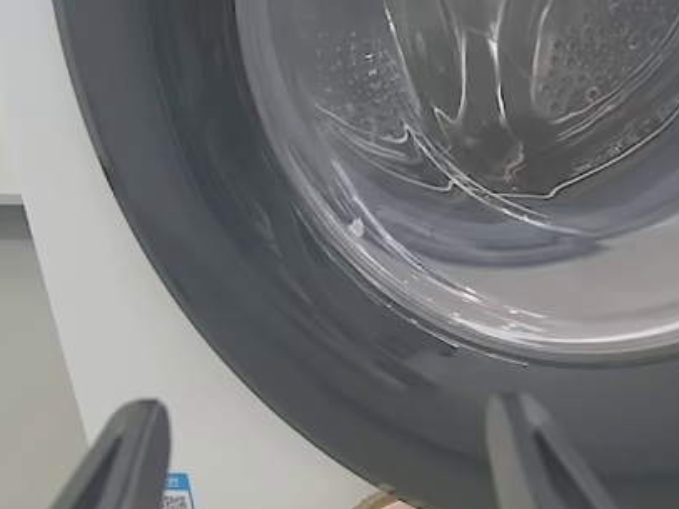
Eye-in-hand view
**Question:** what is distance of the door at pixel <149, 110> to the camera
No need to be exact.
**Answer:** around 0.34m

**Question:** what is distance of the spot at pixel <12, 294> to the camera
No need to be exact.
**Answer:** around 0.92m

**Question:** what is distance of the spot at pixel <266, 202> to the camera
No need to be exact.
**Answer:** around 0.38m

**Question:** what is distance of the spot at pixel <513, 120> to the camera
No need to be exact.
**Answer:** around 0.40m

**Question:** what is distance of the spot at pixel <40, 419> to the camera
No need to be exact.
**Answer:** around 0.74m

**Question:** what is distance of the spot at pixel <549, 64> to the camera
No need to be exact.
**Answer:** around 0.39m

